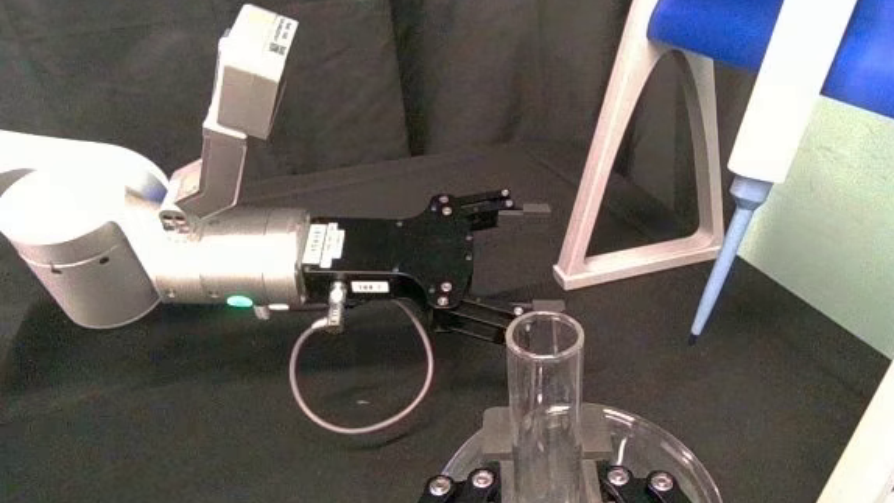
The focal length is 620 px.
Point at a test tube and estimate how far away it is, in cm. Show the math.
Location: (545, 340)
Endpoints: (513, 431), (580, 431)
Size in pixels = 580 - 513 = 67 px
Actual size ≈ 1.5 cm
Distance from the camera = focal length · actual size / size in pixels = 620 · 1.5 / 67 = 13.9 cm
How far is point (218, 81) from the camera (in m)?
0.250
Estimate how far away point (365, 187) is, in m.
0.725
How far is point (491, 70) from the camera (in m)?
0.789
